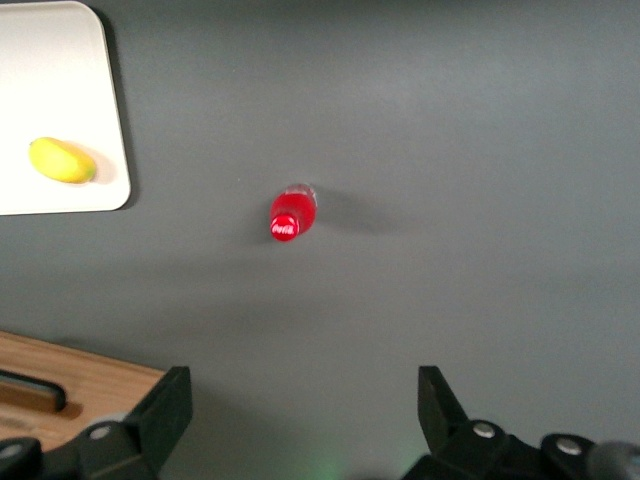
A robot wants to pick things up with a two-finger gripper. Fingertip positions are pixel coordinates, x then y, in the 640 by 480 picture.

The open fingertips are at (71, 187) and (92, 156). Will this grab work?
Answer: Yes

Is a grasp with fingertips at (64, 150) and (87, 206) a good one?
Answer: No

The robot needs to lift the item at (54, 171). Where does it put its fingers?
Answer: [[59, 131], [80, 188]]

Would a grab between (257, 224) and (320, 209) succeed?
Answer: Yes

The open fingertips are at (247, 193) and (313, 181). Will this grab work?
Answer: No

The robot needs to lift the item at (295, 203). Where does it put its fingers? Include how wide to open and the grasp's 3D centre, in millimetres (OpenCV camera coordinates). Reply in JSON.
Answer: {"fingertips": [[257, 225], [320, 209]], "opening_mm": 70, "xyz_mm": [-38, -25, 416]}

